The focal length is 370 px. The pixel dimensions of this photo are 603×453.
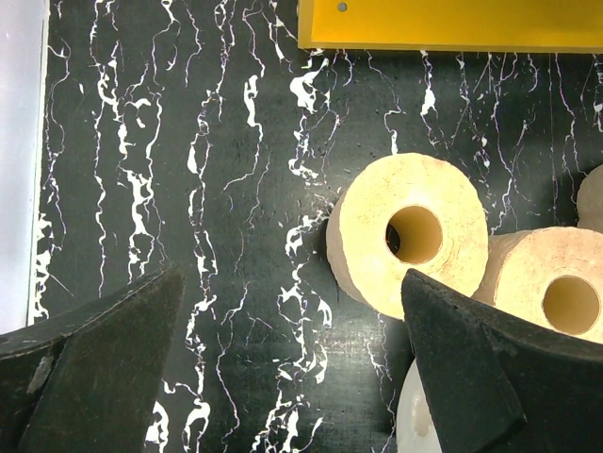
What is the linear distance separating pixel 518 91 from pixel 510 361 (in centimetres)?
38.7

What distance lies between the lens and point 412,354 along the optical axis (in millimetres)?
351

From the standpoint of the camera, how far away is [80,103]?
361 millimetres

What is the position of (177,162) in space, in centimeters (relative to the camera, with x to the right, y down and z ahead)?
(-11.4, -6.4, 35.9)

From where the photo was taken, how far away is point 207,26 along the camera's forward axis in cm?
36.9

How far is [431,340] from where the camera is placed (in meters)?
0.116

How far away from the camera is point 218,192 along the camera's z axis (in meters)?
0.357

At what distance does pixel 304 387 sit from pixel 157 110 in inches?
11.90

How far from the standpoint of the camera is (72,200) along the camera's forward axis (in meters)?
0.355

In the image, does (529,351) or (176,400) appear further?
(176,400)

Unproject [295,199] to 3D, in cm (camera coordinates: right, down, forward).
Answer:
(0.1, -2.8, 35.8)

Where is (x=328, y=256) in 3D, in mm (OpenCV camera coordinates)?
(31, 25, 341)

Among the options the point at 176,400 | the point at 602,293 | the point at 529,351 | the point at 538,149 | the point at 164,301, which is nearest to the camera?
the point at 529,351

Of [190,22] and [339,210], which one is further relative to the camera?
[190,22]

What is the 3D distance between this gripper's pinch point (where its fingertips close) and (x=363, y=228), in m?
0.114

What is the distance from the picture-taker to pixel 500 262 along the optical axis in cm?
25.4

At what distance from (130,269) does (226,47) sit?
0.780 ft

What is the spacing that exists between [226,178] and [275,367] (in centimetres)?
18.6

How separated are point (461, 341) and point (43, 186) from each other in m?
0.394

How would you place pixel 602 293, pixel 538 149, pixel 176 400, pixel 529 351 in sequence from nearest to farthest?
pixel 529 351, pixel 602 293, pixel 176 400, pixel 538 149

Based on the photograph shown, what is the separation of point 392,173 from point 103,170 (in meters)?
0.274

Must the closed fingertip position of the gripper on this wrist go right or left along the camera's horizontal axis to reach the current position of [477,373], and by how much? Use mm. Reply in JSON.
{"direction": "right", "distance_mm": 45}

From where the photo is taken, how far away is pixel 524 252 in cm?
25.2

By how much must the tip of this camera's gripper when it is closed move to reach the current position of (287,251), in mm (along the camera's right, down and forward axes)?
(-5, 3, 206)

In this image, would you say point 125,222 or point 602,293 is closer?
point 602,293

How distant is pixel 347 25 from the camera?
14.15 inches

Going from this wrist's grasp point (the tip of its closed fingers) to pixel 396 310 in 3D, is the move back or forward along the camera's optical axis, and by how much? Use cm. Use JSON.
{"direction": "forward", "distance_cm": 9.7}
